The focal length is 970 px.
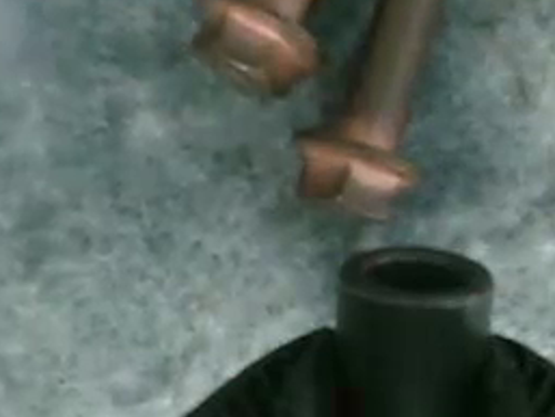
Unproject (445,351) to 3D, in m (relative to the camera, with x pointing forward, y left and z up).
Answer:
(0.114, -0.020, -0.017)

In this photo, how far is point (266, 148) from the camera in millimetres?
154

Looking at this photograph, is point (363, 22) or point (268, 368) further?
point (363, 22)

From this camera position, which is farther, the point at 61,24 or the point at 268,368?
the point at 61,24

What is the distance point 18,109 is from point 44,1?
17mm

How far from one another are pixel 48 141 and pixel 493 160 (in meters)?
0.068

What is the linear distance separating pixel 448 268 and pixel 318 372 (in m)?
0.021

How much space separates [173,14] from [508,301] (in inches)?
2.72

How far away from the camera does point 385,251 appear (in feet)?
0.417

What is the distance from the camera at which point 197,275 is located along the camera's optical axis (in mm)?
154

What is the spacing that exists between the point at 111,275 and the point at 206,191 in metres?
0.019

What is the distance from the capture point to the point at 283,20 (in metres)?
0.140

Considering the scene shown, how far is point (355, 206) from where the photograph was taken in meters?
0.141

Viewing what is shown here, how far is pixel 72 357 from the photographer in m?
0.153

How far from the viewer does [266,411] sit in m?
0.112

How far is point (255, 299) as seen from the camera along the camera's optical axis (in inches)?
6.05

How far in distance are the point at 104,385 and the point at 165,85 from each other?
46mm

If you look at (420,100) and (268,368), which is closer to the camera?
(268,368)

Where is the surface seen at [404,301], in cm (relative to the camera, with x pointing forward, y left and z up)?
(11.3, -1.5, -1.1)

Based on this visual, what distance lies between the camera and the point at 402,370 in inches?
4.49

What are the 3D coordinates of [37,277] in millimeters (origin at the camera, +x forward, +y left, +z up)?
(153, 34, -10)
